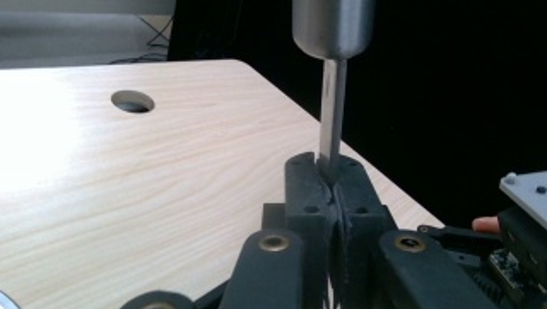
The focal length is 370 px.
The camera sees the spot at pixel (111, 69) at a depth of 488 millimeters.
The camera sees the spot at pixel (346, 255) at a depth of 80 millimeters.
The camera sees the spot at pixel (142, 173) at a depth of 365 millimeters.
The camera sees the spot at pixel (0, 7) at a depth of 1257 millimeters.
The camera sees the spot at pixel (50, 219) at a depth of 293 millimeters.
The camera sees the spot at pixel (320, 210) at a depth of 81 millimeters.
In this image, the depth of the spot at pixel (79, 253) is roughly 280 millimeters.
